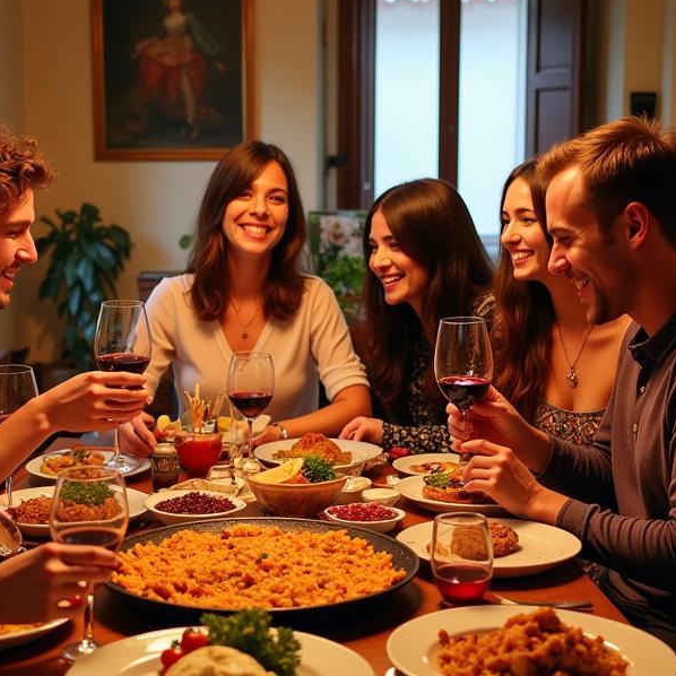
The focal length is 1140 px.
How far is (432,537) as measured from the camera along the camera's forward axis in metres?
1.56

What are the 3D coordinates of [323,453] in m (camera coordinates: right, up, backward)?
(-0.03, -0.22, -2.15)

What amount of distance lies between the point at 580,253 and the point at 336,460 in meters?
0.59

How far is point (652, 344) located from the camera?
189 cm

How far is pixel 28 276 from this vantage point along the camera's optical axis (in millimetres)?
6317

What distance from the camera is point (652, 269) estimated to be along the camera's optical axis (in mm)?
1898

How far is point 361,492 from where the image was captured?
6.75ft

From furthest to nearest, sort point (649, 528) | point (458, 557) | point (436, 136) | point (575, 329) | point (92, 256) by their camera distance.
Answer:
1. point (436, 136)
2. point (92, 256)
3. point (575, 329)
4. point (649, 528)
5. point (458, 557)

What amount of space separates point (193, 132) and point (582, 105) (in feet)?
7.47

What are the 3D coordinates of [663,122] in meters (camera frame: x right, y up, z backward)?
(1.72, 1.15, -6.17)

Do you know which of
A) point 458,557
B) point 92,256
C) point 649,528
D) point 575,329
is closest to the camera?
point 458,557

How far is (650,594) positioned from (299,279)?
1.61m

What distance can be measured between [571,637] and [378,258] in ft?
5.70

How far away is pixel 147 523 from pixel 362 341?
1.31m

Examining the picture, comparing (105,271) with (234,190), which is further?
(105,271)

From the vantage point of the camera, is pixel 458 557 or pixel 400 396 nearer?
pixel 458 557

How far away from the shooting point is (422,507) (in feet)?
6.50

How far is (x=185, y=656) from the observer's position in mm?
1188

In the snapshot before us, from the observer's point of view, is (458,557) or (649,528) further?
(649,528)

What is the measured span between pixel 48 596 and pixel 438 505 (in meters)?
0.84

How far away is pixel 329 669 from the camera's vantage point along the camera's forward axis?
50.1 inches

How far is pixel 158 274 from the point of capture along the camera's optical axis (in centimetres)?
607

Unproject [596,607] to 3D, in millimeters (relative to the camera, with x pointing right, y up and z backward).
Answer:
(338, -354, -1547)
